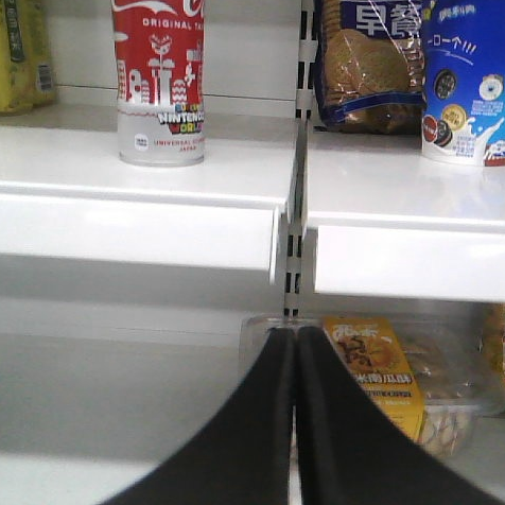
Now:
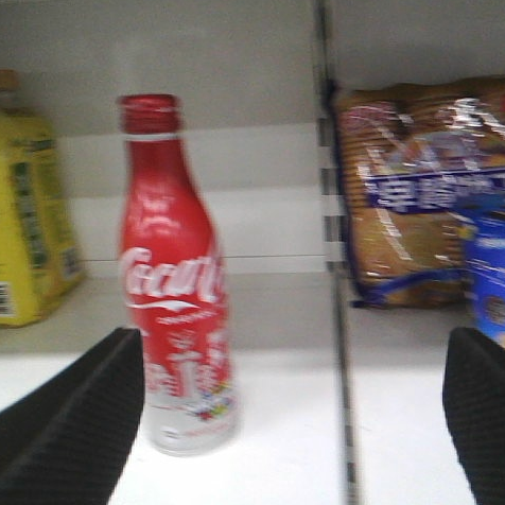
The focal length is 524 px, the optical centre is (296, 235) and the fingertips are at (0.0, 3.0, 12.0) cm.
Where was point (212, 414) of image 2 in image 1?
[181, 129]
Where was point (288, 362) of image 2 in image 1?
[251, 144]
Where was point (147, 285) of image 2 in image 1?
out of view
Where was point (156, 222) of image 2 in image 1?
out of view
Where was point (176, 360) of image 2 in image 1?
[154, 66]
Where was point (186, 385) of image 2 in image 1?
[161, 93]
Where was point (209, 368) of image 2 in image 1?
[184, 85]
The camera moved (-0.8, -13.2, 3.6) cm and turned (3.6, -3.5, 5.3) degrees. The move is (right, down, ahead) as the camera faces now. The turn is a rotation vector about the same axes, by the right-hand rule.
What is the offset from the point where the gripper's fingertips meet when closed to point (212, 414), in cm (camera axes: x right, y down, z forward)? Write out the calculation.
Same point in image 1: (181, 129)
Lens distortion: small
Corrected for the turn = (181, 129) rotated by (-3.6, 3.5, -5.3) degrees = (208, 173)
Parallax in y = 173 - 414 = -241 px
Pixels from centre = 173 - 235 = -62 px
Depth = (focal length * move down - pixels from centre * move ahead) / parallax = (524 * (-13.2) - (-62) * 3.6) / (-241) = (-6916.8 - (-223.2)) / (-241) = -6693.6 / (-241) = 27.8 cm
Right of the camera = (x - centre x) * depth / focal length = (212 - 296) * 27.8 / 524 = -4.5 cm
Down from the camera = (y - centre y) * depth / focal length = (414 - 235) * 27.8 / 524 = 9.5 cm
Offset = (right, down, depth) - fingertips = (-4.5, 9.5, 27.8) - (0.0, 3.0, 12.0) = (-4.5, 6.5, 15.8) cm
Between the fingers? no
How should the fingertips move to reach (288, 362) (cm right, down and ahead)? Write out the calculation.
Same point in image 1: (251, 144)
Lens distortion: small
Corrected for the turn = (251, 144) rotated by (-3.6, 3.5, -5.3) degrees = (277, 181)
Parallax in y = 181 - 362 = -181 px
Pixels from centre = 181 - 235 = -54 px
Depth = (focal length * move down - pixels from centre * move ahead) / parallax = (524 * (-13.2) - (-54) * 3.6) / (-181) = (-6916.8 - (-194.4)) / (-181) = -6722.4 / (-181) = 37.1 cm
Right of the camera = (x - centre x) * depth / focal length = (288 - 296) * 37.1 / 524 = -0.6 cm
Down from the camera = (y - centre y) * depth / focal length = (362 - 235) * 37.1 / 524 = 9.0 cm
Offset = (right, down, depth) - fingertips = (-0.6, 9.0, 37.1) - (0.0, 3.0, 12.0) = (-0.6, 6.0, 25.1) cm
Between the fingers? no
